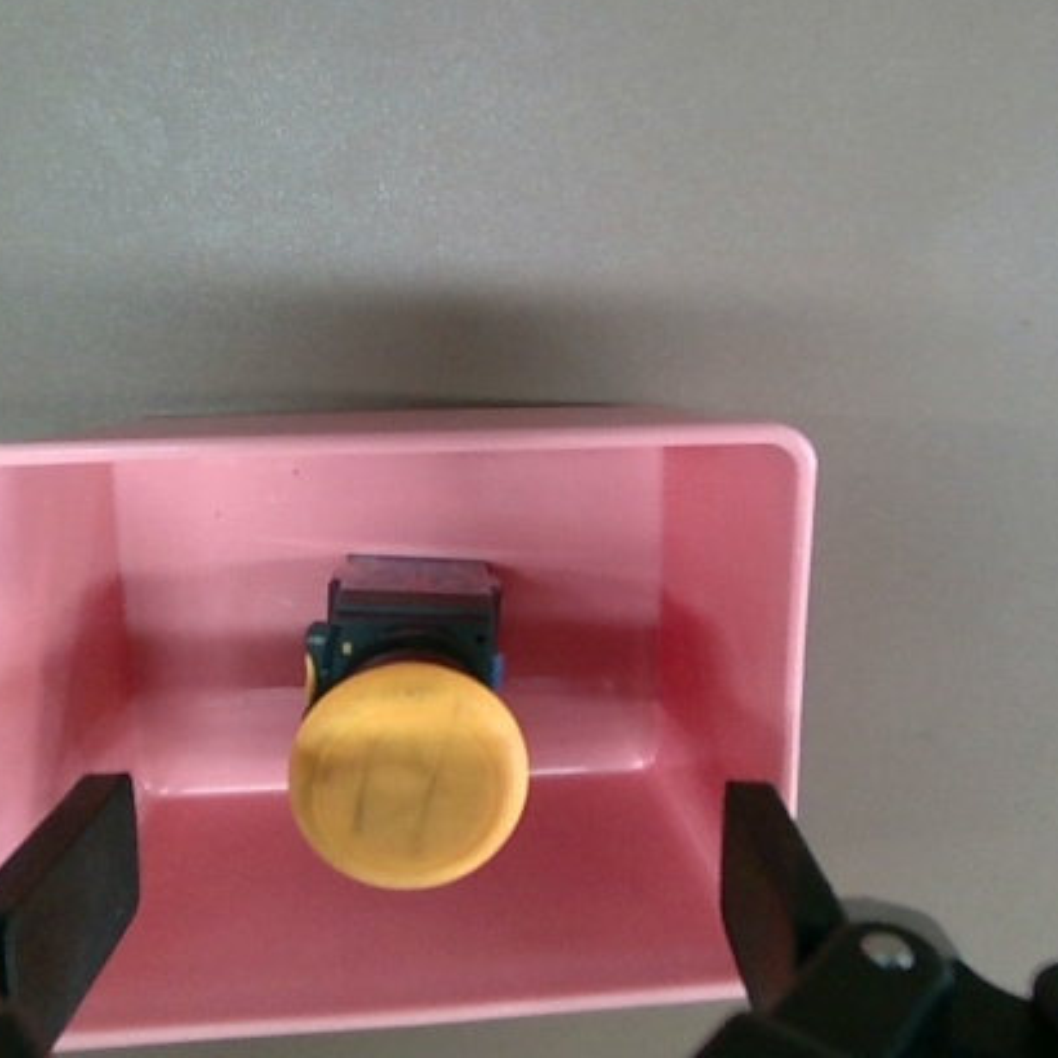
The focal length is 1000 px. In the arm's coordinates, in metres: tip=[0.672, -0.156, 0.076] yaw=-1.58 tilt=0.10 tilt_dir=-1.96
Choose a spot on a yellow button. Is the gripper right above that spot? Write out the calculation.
Yellow button: pixel (409, 783)
Going straight down, the gripper lands at: (438, 806)
Offset right in the image: about -0.005 m
Offset up in the image: about 0.006 m
Image right, in the arm's axes = (cos(yaw), sin(yaw)) = (cos(-1.58), sin(-1.58)) = (-0.009, -1.000)
Image up, in the arm's axes = (-sin(yaw), cos(yaw)) = (1.000, -0.009)
Move = offset right * image right + offset up * image up = -0.005 * (-0.009, -1.000) + 0.006 * (1.000, -0.009) = (0.006, 0.005) m
Goal = tip + move = (0.672, -0.156) + (0.006, 0.005) = (0.678, -0.151) m
Distance to move = sqrt(0.006^2 + 0.005^2) = 0.008 m
Lined up (within 0.02 m)? 0.008 < 0.02, so yes
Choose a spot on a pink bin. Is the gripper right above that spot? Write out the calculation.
Pink bin: pixel (21, 623)
Going straight down, the gripper lands at: (438, 806)
Offset right in the image: about -0.074 m
Offset up in the image: about 0.025 m
Image right, in the arm's axes = (cos(yaw), sin(yaw)) = (cos(-1.58), sin(-1.58)) = (-0.009, -1.000)
Image up, in the arm's axes = (-sin(yaw), cos(yaw)) = (1.000, -0.009)
Move = offset right * image right + offset up * image up = -0.074 * (-0.009, -1.000) + 0.025 * (1.000, -0.009) = (0.026, 0.074) m
Goal = tip + move = (0.672, -0.156) + (0.026, 0.074) = (0.698, -0.082) m
Distance to move = sqrt(0.026^2 + 0.074^2) = 0.078 m
Lined up (within 0.02 m)? 0.078 >= 0.02, so no
